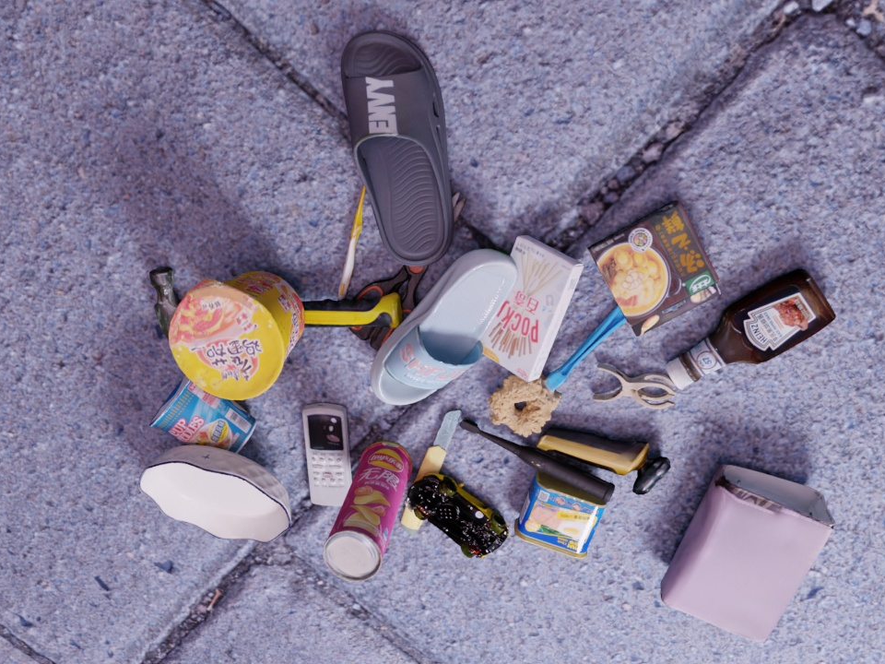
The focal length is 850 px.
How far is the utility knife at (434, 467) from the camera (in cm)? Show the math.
Edges: (451, 410), (408, 530)
True size across the line of sight ≈ 17.0 cm
Size in the image = sqrt((451 - 408)^2 + (530 - 410)^2) = 127 px
Distance from the camera = focal length * true size / size in the image = 850 * 17.0 / 127 = 113.8 cm
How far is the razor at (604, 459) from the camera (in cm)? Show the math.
Edges: (548, 428), (659, 480)
True size across the line of sight ≈ 15.5 cm
Size in the image = sqrt((659 - 548)^2 + (480 - 428)^2) = 123 px
Distance from the camera = focal length * true size / size in the image = 850 * 15.5 / 123 = 107.1 cm
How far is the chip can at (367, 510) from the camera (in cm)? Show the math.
Edges: (394, 442), (343, 578)
True size across the line of sight ≈ 18.0 cm
Size in the image = sqrt((394 - 343)^2 + (578 - 442)^2) = 145 px
Distance from the camera = focal length * true size / size in the image = 850 * 18.0 / 145 = 105.5 cm
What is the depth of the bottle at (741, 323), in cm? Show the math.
Edges: (670, 379), (821, 290)
True size across the line of sight ≈ 20.6 cm
Size in the image = sqrt((821 - 670)^2 + (379 - 290)^2) = 175 px
Distance from the camera = focal length * true size / size in the image = 850 * 20.6 / 175 = 100.1 cm
